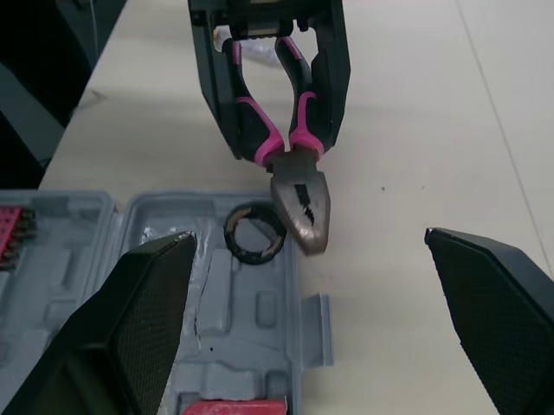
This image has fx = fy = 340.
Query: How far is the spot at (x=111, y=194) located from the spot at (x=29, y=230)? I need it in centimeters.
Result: 5.9
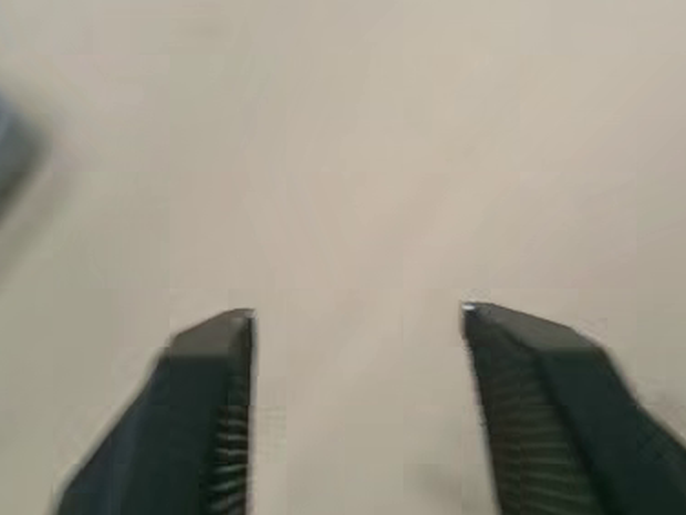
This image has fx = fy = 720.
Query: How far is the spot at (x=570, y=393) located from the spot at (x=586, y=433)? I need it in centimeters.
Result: 0.6
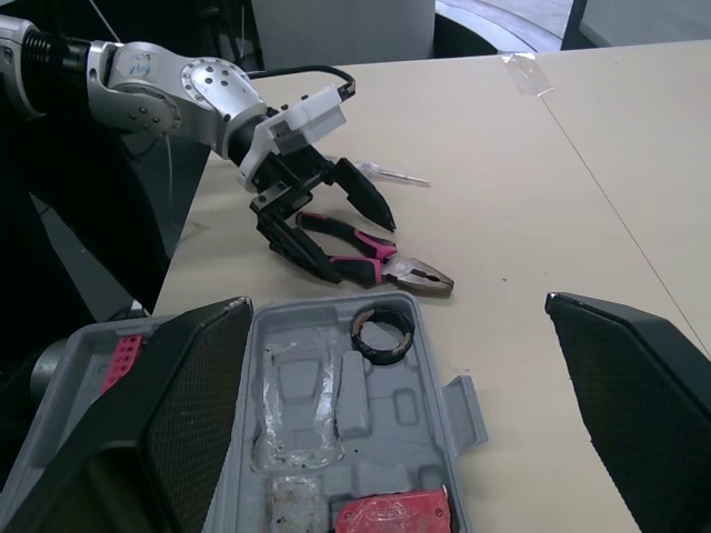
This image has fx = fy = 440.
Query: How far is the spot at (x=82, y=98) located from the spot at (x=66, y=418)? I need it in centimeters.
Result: 23.1
